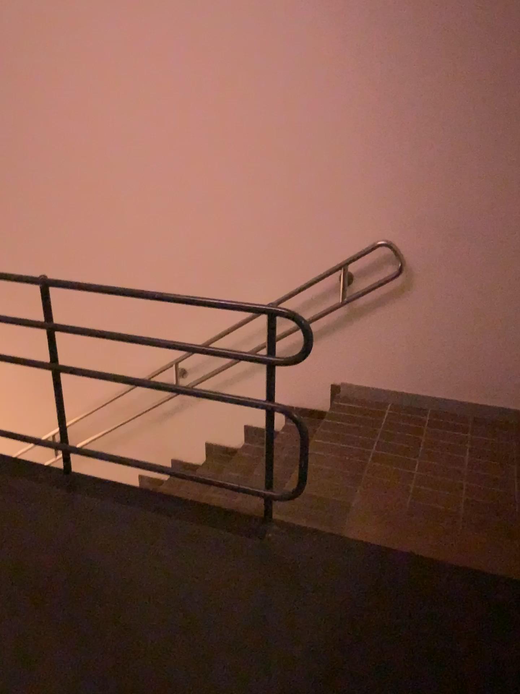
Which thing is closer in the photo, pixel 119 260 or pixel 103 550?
pixel 103 550

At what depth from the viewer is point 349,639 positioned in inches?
68.6

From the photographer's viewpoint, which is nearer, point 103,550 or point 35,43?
point 103,550

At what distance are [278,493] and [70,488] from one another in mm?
930

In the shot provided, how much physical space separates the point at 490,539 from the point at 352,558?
0.54 m

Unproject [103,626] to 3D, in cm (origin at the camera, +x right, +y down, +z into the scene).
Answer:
(-48, 89, 179)

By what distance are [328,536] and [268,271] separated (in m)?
1.52

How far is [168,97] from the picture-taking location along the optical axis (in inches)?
119

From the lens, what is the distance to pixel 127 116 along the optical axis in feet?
10.3

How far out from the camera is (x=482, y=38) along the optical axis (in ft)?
7.99

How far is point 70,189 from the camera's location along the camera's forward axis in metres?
3.44

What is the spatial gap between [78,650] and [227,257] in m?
2.10

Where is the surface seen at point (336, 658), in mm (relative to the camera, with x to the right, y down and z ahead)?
(224, 931, 1682)

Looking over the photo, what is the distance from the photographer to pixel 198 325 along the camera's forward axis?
3537mm

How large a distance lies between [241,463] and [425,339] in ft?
4.04

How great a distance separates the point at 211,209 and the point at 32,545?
189 centimetres

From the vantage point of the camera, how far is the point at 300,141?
2859 mm

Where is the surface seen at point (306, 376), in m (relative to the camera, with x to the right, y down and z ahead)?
(0.27, 0.22, 3.36)

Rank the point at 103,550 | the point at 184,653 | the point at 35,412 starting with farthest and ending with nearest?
the point at 35,412, the point at 103,550, the point at 184,653

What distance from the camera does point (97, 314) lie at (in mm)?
3559

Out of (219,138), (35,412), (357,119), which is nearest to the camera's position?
(357,119)

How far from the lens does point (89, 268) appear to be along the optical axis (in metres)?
3.61

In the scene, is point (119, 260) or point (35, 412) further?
point (35, 412)
